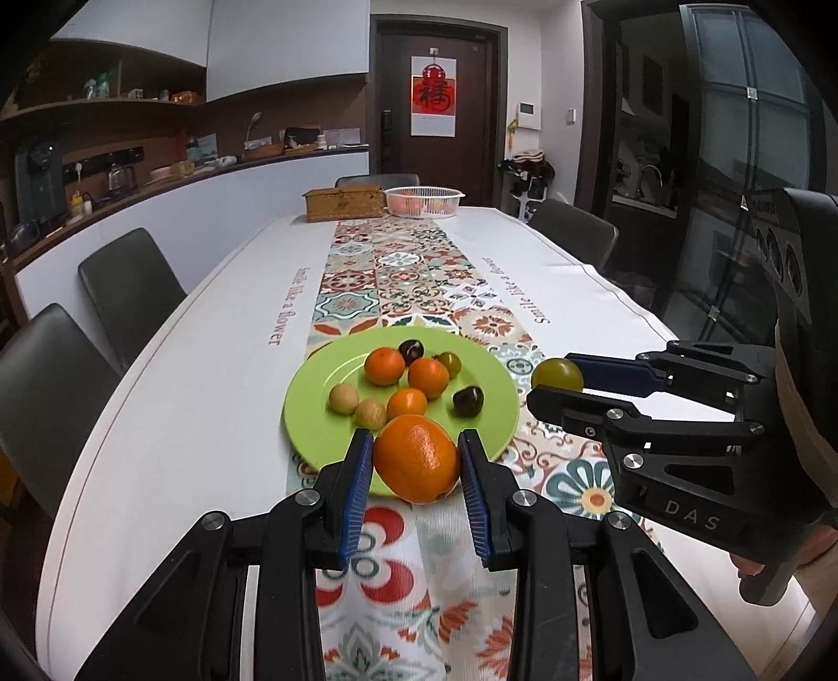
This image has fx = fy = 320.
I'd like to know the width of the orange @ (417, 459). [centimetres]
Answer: 3.3 cm
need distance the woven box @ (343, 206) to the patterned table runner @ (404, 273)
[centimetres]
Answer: 53.3 cm
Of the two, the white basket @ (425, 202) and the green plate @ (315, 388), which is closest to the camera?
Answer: The green plate
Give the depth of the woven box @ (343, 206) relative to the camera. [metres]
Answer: 0.946 m
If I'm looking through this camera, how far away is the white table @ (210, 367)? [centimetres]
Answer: 36.0 cm
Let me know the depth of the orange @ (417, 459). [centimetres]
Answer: 10.3 cm
